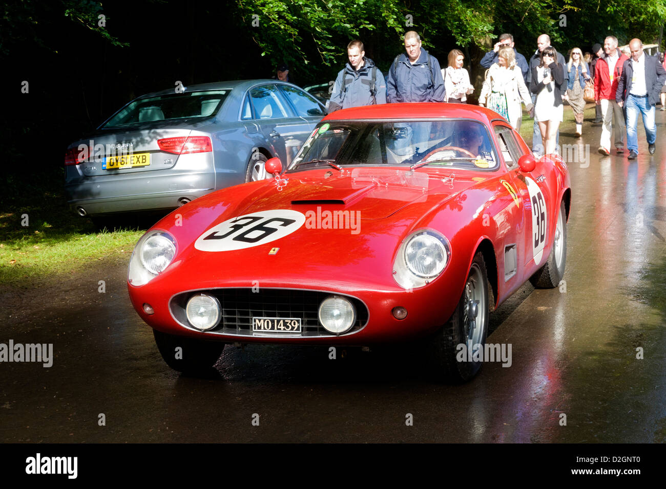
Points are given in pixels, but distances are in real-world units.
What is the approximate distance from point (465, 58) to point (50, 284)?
882 inches

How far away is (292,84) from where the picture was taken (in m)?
11.8

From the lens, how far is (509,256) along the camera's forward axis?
5387 millimetres

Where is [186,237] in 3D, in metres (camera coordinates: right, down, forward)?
(-0.85, -0.04, 5.01)

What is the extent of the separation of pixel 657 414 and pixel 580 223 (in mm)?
5548

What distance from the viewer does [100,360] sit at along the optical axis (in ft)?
18.2

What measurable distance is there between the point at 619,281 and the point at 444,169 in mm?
2144

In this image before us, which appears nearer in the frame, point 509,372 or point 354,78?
point 509,372

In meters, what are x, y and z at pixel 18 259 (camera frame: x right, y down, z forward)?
(-3.32, 0.15, 9.16)

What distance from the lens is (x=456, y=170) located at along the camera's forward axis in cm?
579

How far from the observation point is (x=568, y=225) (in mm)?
9539

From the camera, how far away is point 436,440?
4039 millimetres

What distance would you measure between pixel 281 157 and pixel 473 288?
6088 mm

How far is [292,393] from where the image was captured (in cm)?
475

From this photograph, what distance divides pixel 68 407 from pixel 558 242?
4.15m

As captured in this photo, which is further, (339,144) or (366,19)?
(366,19)

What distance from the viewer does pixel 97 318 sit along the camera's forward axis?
662 centimetres

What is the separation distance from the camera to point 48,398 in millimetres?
4832

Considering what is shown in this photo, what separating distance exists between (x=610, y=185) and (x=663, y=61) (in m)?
14.5

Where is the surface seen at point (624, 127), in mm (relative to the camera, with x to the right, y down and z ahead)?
(5706, -2299, 16984)
